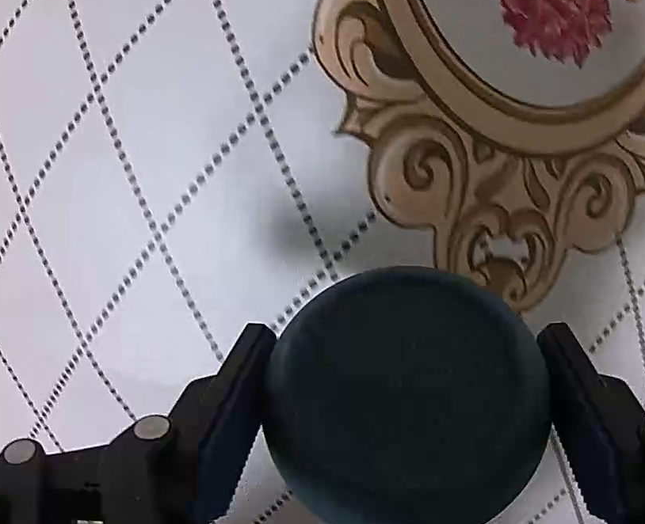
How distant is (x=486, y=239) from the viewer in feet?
0.595

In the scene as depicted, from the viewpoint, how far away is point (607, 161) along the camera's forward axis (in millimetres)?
171

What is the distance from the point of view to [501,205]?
178mm

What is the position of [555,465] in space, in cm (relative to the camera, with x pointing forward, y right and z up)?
(21.1, 11.2, -10.7)

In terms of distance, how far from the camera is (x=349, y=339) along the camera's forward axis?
98 mm

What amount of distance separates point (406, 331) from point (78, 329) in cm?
16.3

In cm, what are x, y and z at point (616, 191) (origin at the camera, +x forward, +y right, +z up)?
(17.4, 12.2, 2.7)

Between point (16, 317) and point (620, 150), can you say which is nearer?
point (620, 150)

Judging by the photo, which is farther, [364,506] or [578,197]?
[578,197]

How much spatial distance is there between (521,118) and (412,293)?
10.8 cm

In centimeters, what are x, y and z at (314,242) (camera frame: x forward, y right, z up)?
(18.3, -0.3, 0.7)

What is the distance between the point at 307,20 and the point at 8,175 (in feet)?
0.476

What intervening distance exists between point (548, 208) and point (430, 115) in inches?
2.41

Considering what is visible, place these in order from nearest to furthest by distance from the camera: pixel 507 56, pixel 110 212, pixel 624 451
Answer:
1. pixel 624 451
2. pixel 507 56
3. pixel 110 212

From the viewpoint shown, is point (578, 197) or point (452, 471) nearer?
point (452, 471)

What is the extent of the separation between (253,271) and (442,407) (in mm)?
113

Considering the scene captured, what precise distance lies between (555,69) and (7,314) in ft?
0.874

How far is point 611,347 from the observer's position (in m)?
0.194

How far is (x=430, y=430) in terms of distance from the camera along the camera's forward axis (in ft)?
0.284

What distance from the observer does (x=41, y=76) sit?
0.553ft

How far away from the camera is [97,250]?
0.614 feet

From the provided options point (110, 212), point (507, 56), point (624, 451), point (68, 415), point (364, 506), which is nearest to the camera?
point (624, 451)

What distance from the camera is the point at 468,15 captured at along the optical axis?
158 millimetres
